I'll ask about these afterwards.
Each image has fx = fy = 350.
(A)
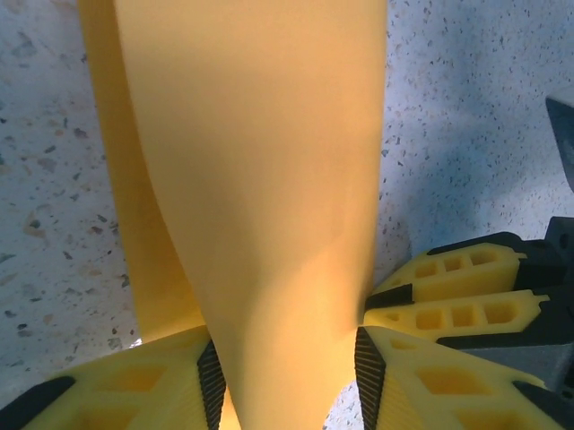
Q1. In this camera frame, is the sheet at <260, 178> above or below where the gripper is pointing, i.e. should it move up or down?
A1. Seen from the hand camera, aiming at the sheet at <260, 178> calls for a shift up.

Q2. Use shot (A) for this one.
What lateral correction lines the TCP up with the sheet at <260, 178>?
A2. The lateral shift required before the jaws line up with the sheet at <260, 178> is 1.0cm left.

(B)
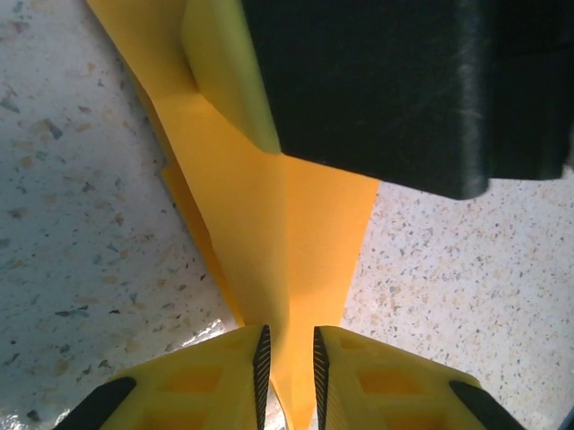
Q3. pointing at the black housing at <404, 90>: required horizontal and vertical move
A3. For the TCP to aim directly at the black housing at <404, 90>, the required in-plane correction is 1.6cm right and 6.6cm up.

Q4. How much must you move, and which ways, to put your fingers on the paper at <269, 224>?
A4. The TCP reaches the paper at <269, 224> after a tool-frame translation of 0.7cm left, 2.5cm up and 2.0cm forward.

